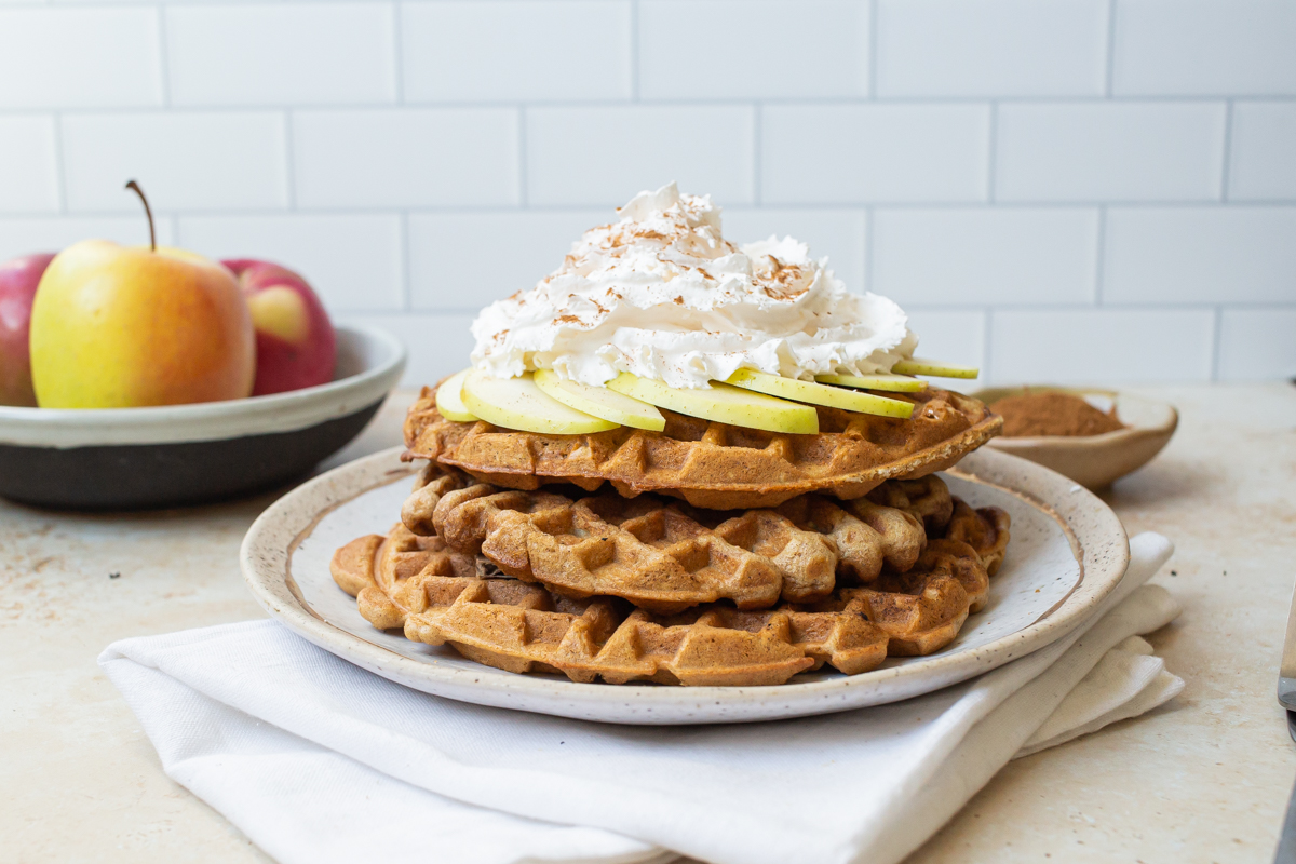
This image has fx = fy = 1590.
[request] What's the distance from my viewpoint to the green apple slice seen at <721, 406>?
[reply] approximately 43.3 cm
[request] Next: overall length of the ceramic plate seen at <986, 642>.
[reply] approximately 23.9 cm
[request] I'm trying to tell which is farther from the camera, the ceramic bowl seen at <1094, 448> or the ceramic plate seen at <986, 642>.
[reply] the ceramic bowl
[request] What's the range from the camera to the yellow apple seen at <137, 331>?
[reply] approximately 58.6 cm
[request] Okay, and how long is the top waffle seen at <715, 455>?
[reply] approximately 16.3 cm
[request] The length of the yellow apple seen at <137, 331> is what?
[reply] approximately 8.2 cm
